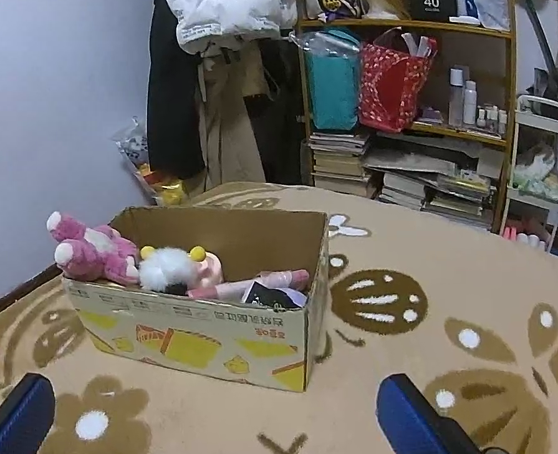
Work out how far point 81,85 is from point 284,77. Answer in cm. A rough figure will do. 73 centimeters
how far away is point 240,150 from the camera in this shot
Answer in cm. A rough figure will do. 132 centimeters
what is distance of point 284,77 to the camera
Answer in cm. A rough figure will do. 136 centimeters
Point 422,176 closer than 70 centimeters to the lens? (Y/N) N
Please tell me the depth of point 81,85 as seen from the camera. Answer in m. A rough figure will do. 1.14 meters
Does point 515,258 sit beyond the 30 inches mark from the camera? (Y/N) N
